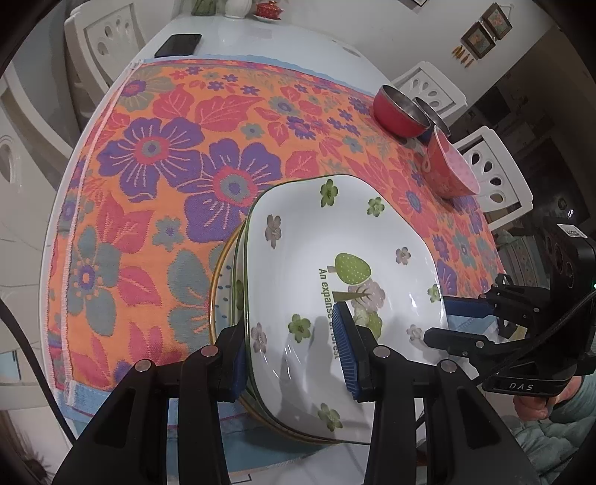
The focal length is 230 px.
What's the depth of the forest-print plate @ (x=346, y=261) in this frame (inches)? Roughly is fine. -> Depth: 6 in.
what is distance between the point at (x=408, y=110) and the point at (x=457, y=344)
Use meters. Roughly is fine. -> About 0.44 m.
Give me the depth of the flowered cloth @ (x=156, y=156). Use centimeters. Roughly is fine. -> Depth: 18 cm.
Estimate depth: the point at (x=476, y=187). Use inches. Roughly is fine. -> Around 13 in.
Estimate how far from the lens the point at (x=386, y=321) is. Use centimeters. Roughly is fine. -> It's about 16 cm away.
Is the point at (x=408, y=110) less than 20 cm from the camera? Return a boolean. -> false
